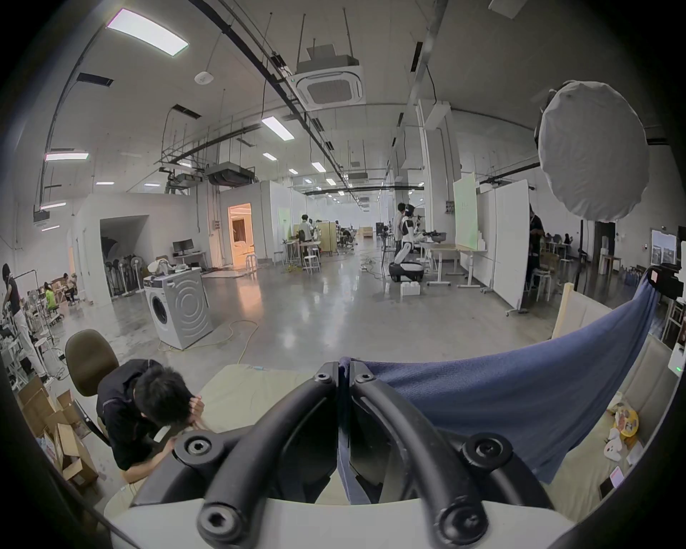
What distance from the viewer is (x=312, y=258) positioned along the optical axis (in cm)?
569.4

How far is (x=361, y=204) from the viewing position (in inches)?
260.56

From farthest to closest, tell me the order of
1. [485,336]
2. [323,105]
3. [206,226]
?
[206,226], [323,105], [485,336]

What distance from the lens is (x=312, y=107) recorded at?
2.562 metres

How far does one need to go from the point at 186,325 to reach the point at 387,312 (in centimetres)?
253.4

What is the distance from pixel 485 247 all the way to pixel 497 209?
2.601ft

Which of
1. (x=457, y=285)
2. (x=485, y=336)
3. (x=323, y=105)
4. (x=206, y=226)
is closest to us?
(x=485, y=336)

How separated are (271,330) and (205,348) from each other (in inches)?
33.12

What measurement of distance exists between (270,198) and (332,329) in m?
5.546

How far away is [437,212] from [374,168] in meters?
3.306

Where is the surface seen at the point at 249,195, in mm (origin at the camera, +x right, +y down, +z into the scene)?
(-3268, -2787, 6287)

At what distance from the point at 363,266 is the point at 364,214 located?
85.00 inches

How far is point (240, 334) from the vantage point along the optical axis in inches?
89.13

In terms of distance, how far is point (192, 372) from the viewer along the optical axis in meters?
1.423

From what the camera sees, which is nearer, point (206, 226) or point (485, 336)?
point (485, 336)

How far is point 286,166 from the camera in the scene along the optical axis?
690.7 centimetres

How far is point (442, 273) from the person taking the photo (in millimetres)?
4350

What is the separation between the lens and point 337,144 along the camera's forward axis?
6353 millimetres

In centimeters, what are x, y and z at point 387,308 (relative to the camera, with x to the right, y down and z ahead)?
(63.5, 47.4, 287.9)

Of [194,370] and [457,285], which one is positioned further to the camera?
[457,285]

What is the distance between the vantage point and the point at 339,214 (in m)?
6.912

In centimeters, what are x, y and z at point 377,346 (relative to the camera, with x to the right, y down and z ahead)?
(34.4, 71.7, 194.8)

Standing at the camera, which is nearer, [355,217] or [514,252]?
[514,252]
